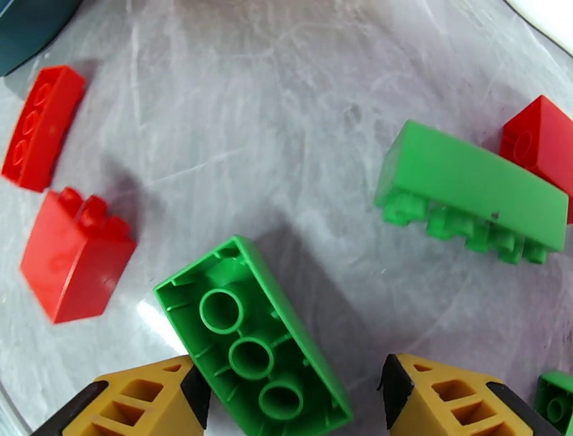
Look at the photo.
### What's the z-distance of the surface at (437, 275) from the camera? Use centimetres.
The depth is 9.6 cm.

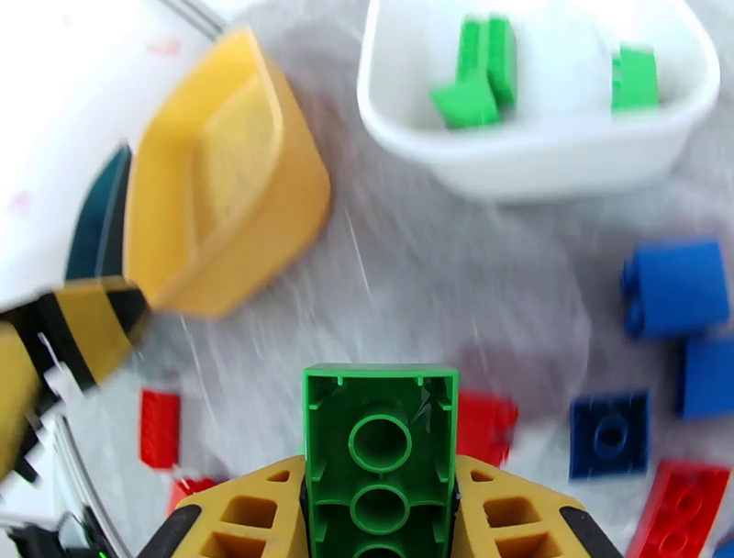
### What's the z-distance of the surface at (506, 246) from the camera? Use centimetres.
The depth is 17.4 cm.

